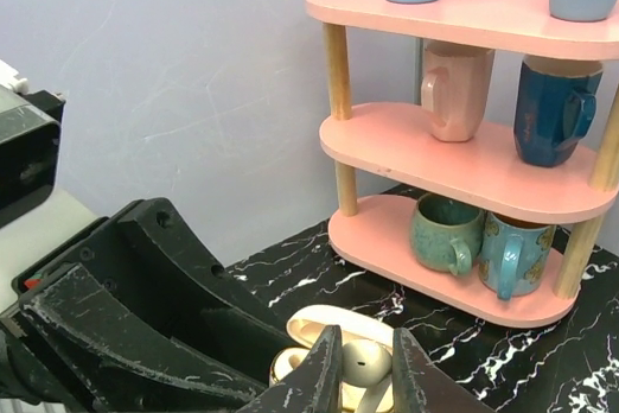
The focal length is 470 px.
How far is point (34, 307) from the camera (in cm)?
14.9
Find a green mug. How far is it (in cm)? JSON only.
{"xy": [444, 253], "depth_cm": 62.1}
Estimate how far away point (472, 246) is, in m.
0.620
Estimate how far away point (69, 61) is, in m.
0.509
